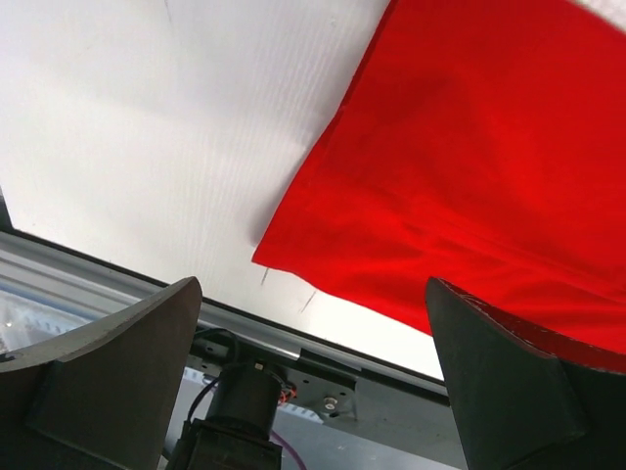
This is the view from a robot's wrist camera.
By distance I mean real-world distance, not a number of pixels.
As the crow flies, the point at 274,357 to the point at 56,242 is 21.6 centimeters.
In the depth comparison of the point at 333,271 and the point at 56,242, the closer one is the point at 333,271.
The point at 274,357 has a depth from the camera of 37.4 centimeters.
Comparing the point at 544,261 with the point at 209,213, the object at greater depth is the point at 209,213.
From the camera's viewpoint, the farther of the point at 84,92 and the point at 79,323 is the point at 79,323.
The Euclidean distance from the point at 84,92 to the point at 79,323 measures 26.9 centimeters.
